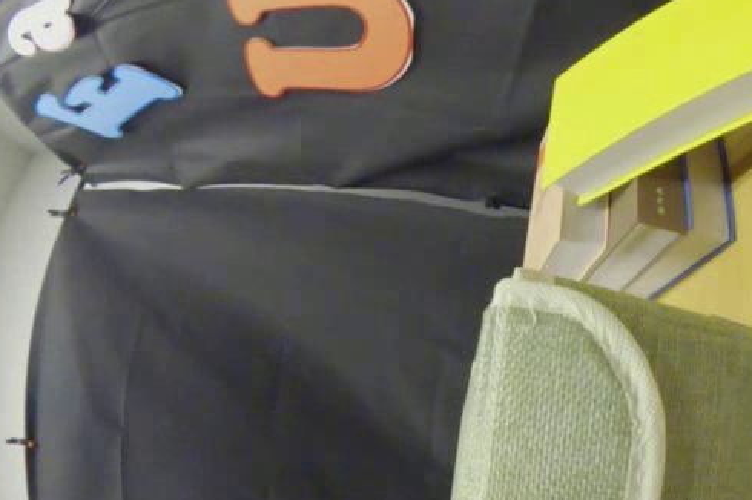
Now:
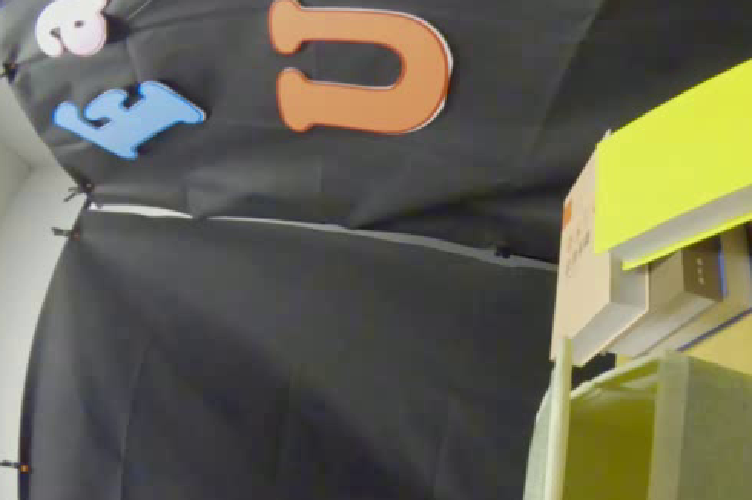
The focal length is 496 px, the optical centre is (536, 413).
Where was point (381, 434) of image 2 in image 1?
[373, 394]
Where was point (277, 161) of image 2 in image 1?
[256, 128]
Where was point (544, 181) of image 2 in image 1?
[524, 128]
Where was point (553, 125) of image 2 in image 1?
[525, 70]
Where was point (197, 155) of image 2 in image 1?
[179, 129]
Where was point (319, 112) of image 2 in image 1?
[290, 76]
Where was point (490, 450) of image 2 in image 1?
hidden
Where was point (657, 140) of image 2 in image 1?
[616, 65]
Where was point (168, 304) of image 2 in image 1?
[162, 275]
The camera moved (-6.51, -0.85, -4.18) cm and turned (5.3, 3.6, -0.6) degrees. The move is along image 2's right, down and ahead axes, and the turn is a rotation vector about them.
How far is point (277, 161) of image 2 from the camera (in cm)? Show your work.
Same point in image 1: (256, 128)
Lens distortion: too large to triangulate
Depth ≈ 70.3 cm
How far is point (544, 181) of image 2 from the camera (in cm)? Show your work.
Same point in image 1: (524, 128)
Lens distortion: too large to triangulate
Depth ≈ 71.7 cm
